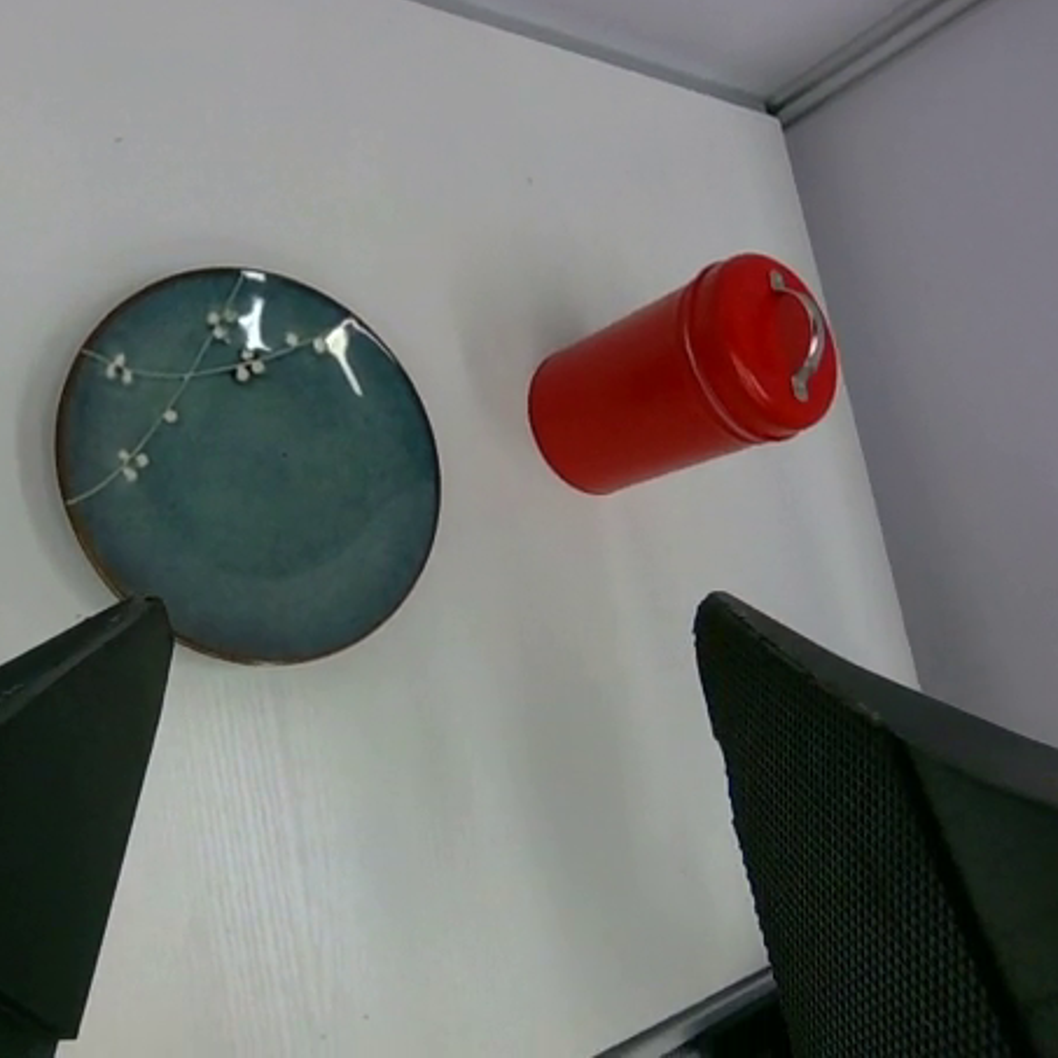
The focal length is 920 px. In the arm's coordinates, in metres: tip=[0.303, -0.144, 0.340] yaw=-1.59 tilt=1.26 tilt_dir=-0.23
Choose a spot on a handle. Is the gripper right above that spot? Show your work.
Handle: pixel (776, 281)
Spot straight below the gripper: (42, 737)
Gap right in the picture ≈ 0.329 m
Gap up in the picture ≈ 0.254 m
Picture right, in the arm's axes = (cos(yaw), sin(yaw)) = (cos(-1.59), sin(-1.59)) = (-0.019, -1.000)
Picture up, in the arm's axes = (-sin(yaw), cos(yaw)) = (1.000, -0.019)
Move = gap right × picture right + gap up × picture up = 0.329 × (-0.019, -1.000) + 0.254 × (1.000, -0.019) = (0.248, -0.334) m
New position = tip + move = (0.303, -0.144) + (0.248, -0.334) = (0.551, -0.478) m
Distance to move = √(0.248² + (-0.334)²) = 0.416 m
Lined up (within 0.02 m)? 0.416 ≥ 0.02, so no
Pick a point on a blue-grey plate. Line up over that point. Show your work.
Blue-grey plate: pixel (248, 451)
Spot straight below the gripper: (42, 737)
Gap right in the picture ≈ 0.083 m
Gap up in the picture ≈ 0.152 m
Picture right, in the arm's axes = (cos(yaw), sin(yaw)) = (cos(-1.59), sin(-1.59)) = (-0.019, -1.000)
Picture up, in the arm's axes = (-sin(yaw), cos(yaw)) = (1.000, -0.019)
Move = gap right × picture right + gap up × picture up = 0.083 × (-0.019, -1.000) + 0.152 × (1.000, -0.019) = (0.150, -0.086) m
New position = tip + move = (0.303, -0.144) + (0.150, -0.086) = (0.453, -0.230) m
Distance to move = √(0.150² + (-0.086)²) = 0.173 m
Lined up already (within 0.02 m)? 0.173 ≥ 0.02, so no
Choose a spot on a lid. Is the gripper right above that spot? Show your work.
Lid: pixel (757, 323)
Spot straight below the gripper: (42, 737)
Gap right in the picture ≈ 0.312 m
Gap up in the picture ≈ 0.224 m
Picture right, in the arm's axes = (cos(yaw), sin(yaw)) = (cos(-1.59), sin(-1.59)) = (-0.019, -1.000)
Picture up, in the arm's axes = (-sin(yaw), cos(yaw)) = (1.000, -0.019)
Move = gap right × picture right + gap up × picture up = 0.312 × (-0.019, -1.000) + 0.224 × (1.000, -0.019) = (0.218, -0.316) m
New position = tip + move = (0.303, -0.144) + (0.218, -0.316) = (0.521, -0.460) m
Distance to move = √(0.218² + (-0.316)²) = 0.384 m
Lined up (within 0.02 m)? 0.384 ≥ 0.02, so no
